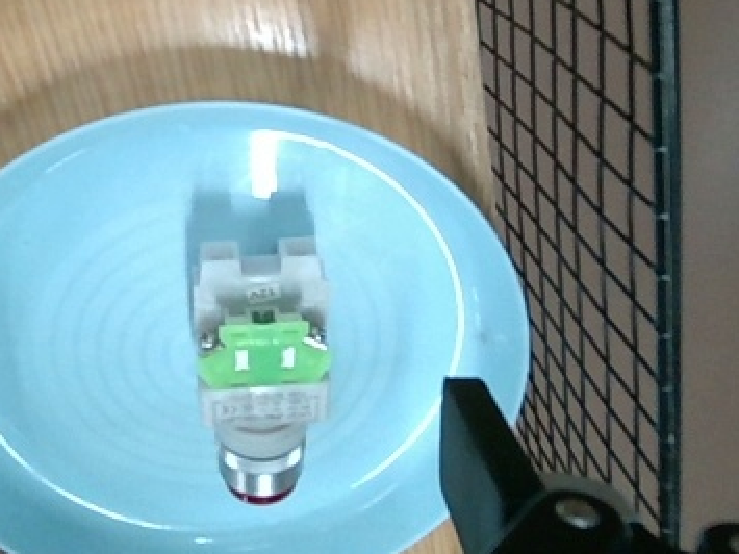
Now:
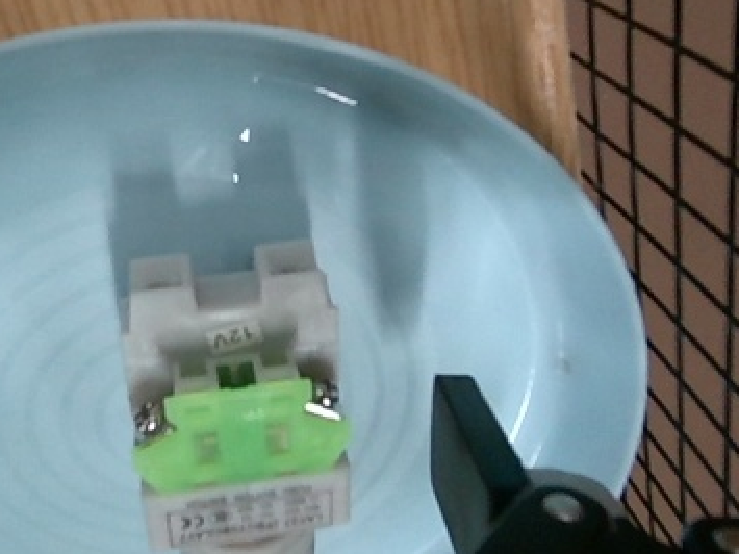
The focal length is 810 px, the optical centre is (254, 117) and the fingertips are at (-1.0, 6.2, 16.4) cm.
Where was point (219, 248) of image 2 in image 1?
[255, 240]
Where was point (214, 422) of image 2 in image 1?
[248, 344]
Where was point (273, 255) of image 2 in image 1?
[290, 245]
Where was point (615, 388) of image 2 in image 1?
[511, 350]
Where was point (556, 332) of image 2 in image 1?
[475, 310]
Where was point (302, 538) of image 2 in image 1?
[298, 430]
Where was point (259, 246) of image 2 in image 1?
[281, 239]
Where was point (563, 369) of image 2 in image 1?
[480, 340]
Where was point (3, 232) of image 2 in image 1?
[118, 221]
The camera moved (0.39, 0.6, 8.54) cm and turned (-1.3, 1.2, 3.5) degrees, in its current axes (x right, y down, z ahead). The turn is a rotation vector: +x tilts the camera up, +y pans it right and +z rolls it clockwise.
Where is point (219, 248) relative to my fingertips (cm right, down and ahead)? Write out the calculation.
In image 1: (255, 240)
Lens distortion: small
Corrected for the turn = (255, 240) rotated by (1.3, -1.2, -3.5) degrees = (245, 222)
Parallax in x = 245 - 219 = 26 px
Pixels from centre = 245 - 254 = -9 px
Depth = (focal length · move right - pixels from centre · move ahead) / parallax = (810 · 0.39 - (-9) · 8.54) / 26 = (315.9 - (-76.86)) / 26 = 392.76 / 26 = 15.1 cm
Right of the camera = (x - centre x) · depth / focal length = (219 - 254) · 15.1 / 810 = -0.7 cm
Down from the camera = (y - centre y) · depth / focal length = (248 - 117) · 15.1 / 810 = 2.4 cm
From the fingertips = (right, down, depth) - fingertips = (-0.7, 2.4, 15.1) - (-1.0, 6.2, 16.4) = (0.3, -3.8, -1.3) cm
Between the fingers? no
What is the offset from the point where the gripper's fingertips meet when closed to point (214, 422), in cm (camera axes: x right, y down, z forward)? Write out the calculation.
In image 1: (248, 344)
Lens distortion: small
Corrected for the turn = (248, 344) rotated by (1.3, -1.2, -3.5) degrees = (244, 325)
Parallax in y = 325 - 422 = -97 px
Pixels from centre = 325 - 117 = 208 px
Depth = (focal length · move down - pixels from centre · move ahead) / parallax = (810 · 0.6 - 208 · 8.54) / (-97) = (486 - 1776.32) / (-97) = -1290.32 / (-97) = 13.3 cm
Right of the camera = (x - centre x) · depth / focal length = (214 - 254) · 13.3 / 810 = -0.7 cm
Down from the camera = (y - centre y) · depth / focal length = (422 - 117) · 13.3 / 810 = 5.0 cm
From the fingertips = (right, down, depth) - fingertips = (-0.7, 5.0, 13.3) - (-1.0, 6.2, 16.4) = (0.3, -1.2, -3.1) cm
Between the fingers? maybe
